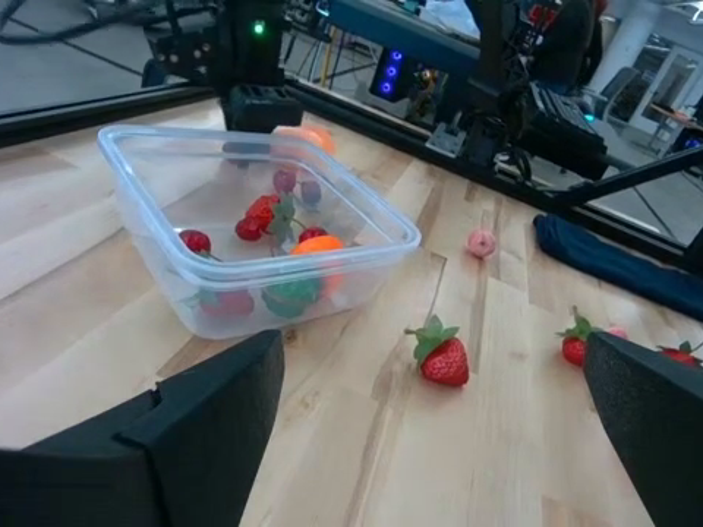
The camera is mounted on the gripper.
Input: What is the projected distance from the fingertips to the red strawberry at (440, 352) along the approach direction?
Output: 8.0in
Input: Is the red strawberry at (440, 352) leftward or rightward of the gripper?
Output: Right
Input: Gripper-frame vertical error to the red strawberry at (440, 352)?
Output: Down: 4.6in
